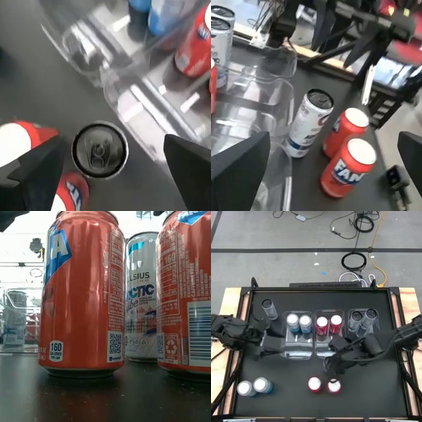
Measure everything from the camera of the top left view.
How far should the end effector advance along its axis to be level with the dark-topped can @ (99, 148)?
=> About 6.6 cm along the axis.
